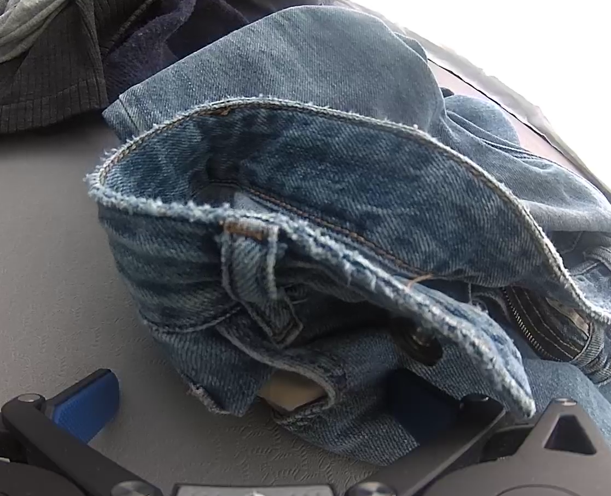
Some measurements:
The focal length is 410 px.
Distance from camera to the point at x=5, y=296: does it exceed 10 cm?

yes

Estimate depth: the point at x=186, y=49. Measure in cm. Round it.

26 cm

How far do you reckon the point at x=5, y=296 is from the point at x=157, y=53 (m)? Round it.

0.17 m

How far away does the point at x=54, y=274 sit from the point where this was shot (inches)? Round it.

6 in

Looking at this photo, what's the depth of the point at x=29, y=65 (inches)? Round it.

8 in

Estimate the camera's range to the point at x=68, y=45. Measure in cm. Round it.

19 cm

